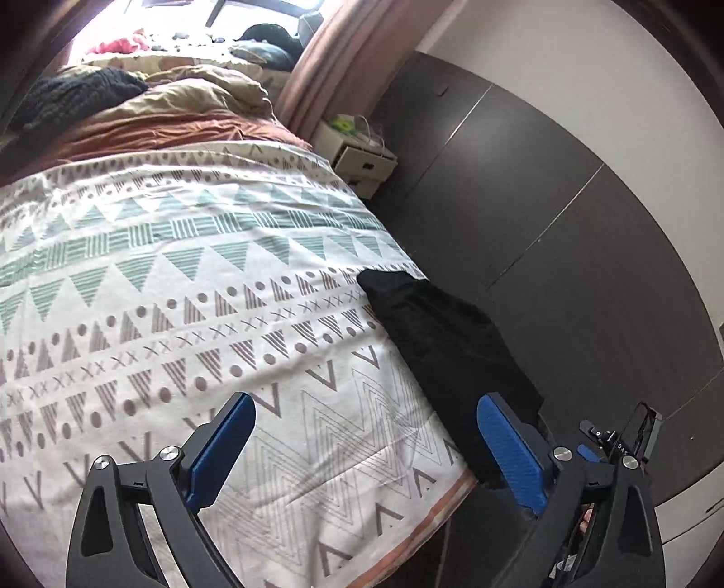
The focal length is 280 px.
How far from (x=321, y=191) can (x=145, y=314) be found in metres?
0.513

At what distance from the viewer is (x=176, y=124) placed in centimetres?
49.7

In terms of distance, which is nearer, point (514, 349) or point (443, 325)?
point (443, 325)

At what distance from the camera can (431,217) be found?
1.379 metres

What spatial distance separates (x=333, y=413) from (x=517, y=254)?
114.0cm

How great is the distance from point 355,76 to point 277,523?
1.734 meters

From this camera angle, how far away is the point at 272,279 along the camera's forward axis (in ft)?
1.289

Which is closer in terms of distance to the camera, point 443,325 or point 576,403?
point 443,325

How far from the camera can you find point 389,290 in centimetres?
42.1

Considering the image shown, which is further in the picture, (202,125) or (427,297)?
(202,125)

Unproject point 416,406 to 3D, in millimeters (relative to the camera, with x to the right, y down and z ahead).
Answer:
(75, 135, 380)

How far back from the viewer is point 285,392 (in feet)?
0.966

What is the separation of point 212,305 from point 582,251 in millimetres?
1269

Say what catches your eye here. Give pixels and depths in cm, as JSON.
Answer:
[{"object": "patterned bedspread", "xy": [190, 281], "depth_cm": 31.7}]

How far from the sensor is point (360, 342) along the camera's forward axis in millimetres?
397

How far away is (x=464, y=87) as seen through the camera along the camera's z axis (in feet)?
3.402

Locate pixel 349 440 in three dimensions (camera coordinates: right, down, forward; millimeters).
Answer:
(-17, 147, 294)

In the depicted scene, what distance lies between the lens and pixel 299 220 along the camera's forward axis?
519mm
